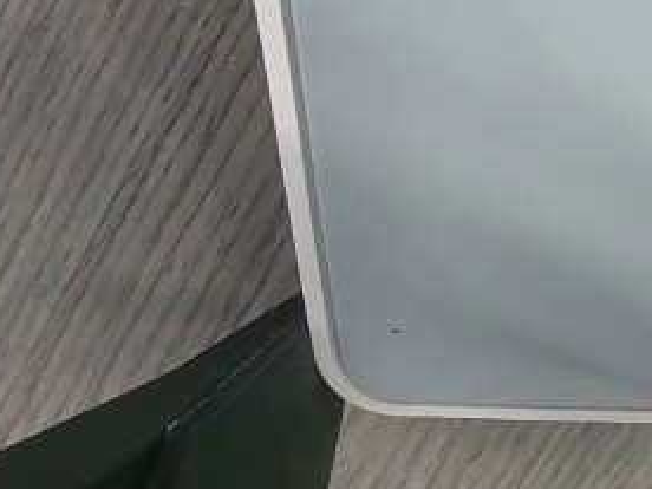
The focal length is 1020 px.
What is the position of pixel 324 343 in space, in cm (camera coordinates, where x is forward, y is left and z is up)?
(13.2, -0.1, -1.2)

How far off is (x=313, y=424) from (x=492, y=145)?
5.1 centimetres

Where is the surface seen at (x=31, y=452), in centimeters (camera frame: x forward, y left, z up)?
(9.9, 2.4, -1.8)

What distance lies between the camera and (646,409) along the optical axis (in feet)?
0.430

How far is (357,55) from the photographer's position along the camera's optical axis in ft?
0.335

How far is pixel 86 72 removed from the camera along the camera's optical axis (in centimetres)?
14.4

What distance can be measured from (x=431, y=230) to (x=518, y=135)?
0.054 feet

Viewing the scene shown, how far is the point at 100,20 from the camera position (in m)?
0.142

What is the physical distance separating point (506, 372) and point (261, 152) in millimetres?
47

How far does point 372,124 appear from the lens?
0.108 m

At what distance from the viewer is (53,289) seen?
0.157 m

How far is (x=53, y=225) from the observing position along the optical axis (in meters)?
0.153

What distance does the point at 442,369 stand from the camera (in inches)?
5.17

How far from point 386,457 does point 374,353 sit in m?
0.043

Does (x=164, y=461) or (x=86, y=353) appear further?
(x=86, y=353)

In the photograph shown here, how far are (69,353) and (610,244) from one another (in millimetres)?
84

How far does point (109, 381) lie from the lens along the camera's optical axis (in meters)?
0.163

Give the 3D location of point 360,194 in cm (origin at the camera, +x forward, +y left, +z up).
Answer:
(11.4, -0.4, 0.5)

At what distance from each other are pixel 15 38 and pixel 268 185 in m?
0.036
